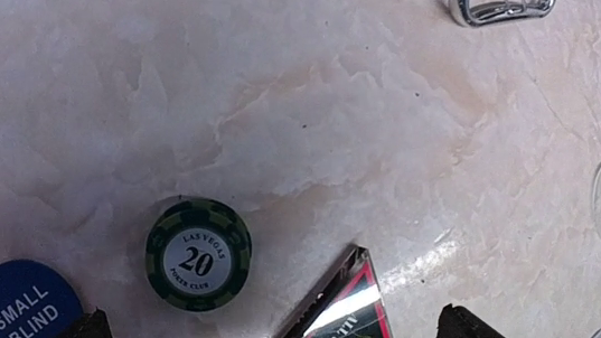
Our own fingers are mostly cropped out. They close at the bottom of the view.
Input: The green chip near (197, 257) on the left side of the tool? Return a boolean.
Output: True
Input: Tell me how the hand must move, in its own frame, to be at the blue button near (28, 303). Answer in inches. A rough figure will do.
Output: You'd move 4 in left, 1 in down and 1 in forward.
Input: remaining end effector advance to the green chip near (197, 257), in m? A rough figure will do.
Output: 0.05 m or so.
